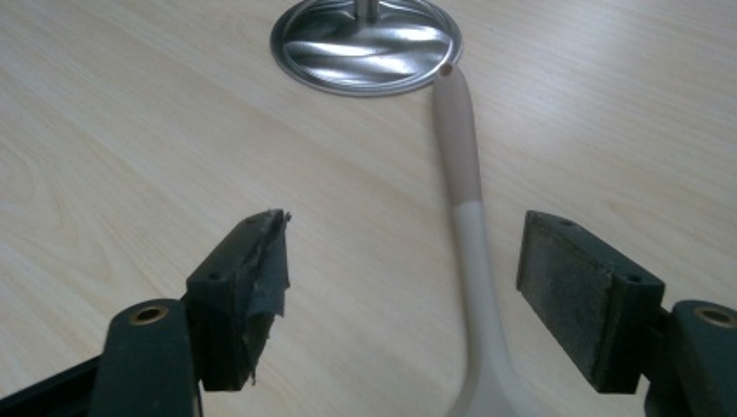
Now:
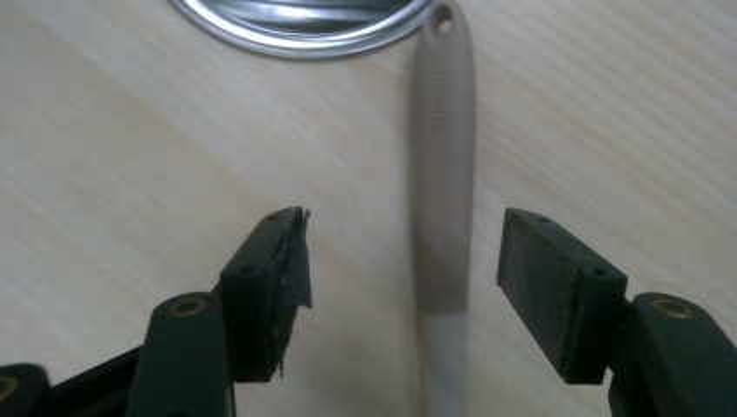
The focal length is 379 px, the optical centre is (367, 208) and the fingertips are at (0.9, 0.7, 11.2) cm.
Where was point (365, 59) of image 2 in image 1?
[405, 96]
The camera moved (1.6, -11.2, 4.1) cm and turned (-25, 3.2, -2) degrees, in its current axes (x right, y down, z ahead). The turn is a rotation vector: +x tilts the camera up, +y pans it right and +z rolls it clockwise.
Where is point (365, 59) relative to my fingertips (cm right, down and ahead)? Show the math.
Match in image 1: (405, 96)
Lens distortion: small
Without the rotation = (405, 96) rotated by (25, -3.2, 2) degrees = (399, -124)
Disparity in y = -124 - 59 = -183 px
Pixels from centre = -124 - 208 = -332 px
Depth = (focal length * move down - pixels from centre * move ahead) / disparity = (379 * (-11.2) - (-332) * 4.1) / (-183) = (-4244.8 - (-1361.2)) / (-183) = -2883.6 / (-183) = 15.8 cm
Right of the camera = (x - centre x) * depth / focal length = (365 - 367) * 15.8 / 379 = -0.1 cm
Down from the camera = (y - centre y) * depth / focal length = (59 - 208) * 15.8 / 379 = -6.2 cm
From the fingertips = (right, down, depth) - fingertips = (-0.1, -6.2, 15.8) - (0.9, 0.7, 11.2) = (-1.0, -6.9, 4.6) cm
Is that point where the fingertips would close? no
